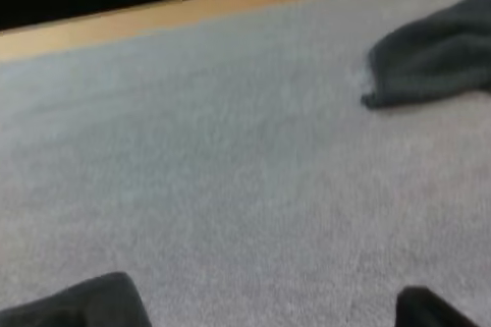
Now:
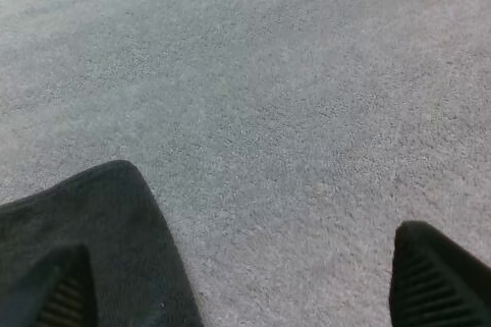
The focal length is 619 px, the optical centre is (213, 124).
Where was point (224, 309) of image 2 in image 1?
out of view
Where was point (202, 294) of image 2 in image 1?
out of view
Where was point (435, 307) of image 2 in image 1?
on the gripper
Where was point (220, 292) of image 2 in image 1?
out of view
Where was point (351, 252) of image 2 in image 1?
out of view
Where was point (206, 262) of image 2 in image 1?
out of view
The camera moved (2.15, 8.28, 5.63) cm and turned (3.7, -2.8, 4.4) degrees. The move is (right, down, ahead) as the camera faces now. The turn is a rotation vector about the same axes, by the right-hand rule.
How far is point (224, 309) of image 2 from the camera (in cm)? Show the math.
In image 1: out of view, so can't triangulate
Estimated depth: about 29.9 cm
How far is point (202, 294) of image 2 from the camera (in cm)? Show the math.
In image 1: out of view, so can't triangulate
Estimated depth: about 30.6 cm
